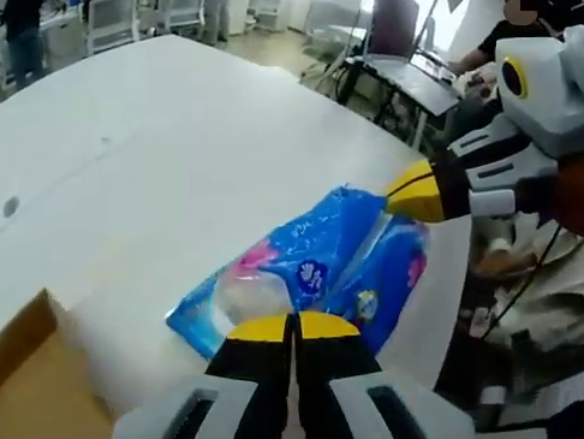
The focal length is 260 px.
What depth would a depth sensor at the camera report for pixel x=413, y=101?
=> Looks like 51 centimetres.
I need to know: is pixel x=150, y=303 nearer the camera than pixel x=219, y=5 is? Answer yes or no.
=> yes
Work out which of pixel x=427, y=134 and pixel x=292, y=40 is closer to the camera.
=> Going with pixel x=427, y=134.
If I'm looking through this camera, how far away is pixel x=107, y=111?
=> Depth: 38 centimetres.
i need the depth for pixel x=340, y=344
=> About 8 centimetres.
distance pixel x=427, y=134 and pixel x=340, y=344
=> Around 230 centimetres, point to point.
how far is pixel x=292, y=40 from pixel x=219, y=5 in real life
=> I get 157 centimetres.
